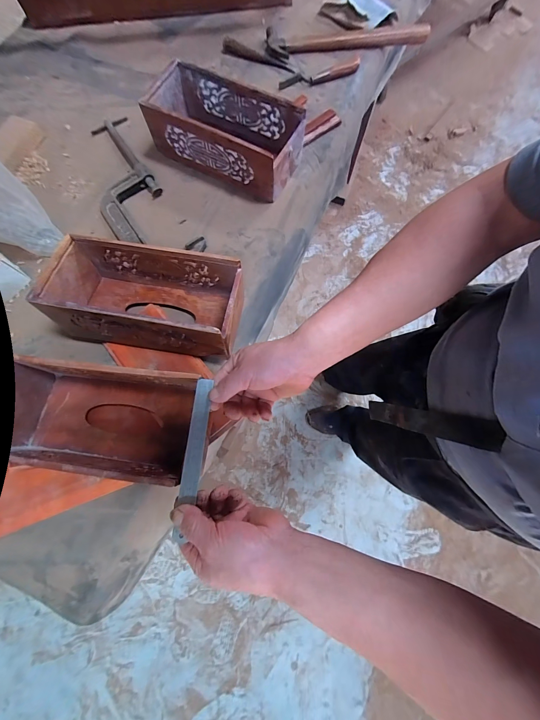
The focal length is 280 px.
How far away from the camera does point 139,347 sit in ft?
1.47

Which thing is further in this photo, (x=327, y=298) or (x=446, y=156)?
(x=446, y=156)

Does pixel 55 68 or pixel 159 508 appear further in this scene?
pixel 55 68

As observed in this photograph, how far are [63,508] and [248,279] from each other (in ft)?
1.47

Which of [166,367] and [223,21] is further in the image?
[223,21]

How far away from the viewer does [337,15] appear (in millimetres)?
651

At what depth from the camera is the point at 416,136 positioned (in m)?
1.62

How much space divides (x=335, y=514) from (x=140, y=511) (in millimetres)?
934

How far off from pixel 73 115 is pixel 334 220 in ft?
3.85

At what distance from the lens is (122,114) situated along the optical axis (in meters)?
0.59

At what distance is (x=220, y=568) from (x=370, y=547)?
1.12m

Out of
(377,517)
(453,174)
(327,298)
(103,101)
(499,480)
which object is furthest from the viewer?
(453,174)

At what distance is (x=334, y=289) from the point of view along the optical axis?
1364mm

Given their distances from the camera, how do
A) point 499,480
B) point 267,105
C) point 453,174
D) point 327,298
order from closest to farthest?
point 499,480 < point 267,105 < point 327,298 < point 453,174

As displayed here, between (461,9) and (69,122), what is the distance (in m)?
2.54

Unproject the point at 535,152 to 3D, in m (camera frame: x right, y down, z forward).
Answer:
(0.212, -0.166, 0.222)

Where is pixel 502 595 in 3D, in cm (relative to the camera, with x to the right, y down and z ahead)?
(86.4, 87.3, 103.1)

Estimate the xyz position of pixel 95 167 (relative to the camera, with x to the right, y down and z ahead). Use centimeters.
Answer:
(-35.0, -38.5, 55.7)

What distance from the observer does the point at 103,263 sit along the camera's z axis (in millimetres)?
455

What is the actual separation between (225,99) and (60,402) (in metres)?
0.61

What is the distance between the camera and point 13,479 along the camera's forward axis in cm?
39.9

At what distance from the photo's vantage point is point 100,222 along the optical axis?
20.59 inches

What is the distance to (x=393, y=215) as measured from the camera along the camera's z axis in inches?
57.61
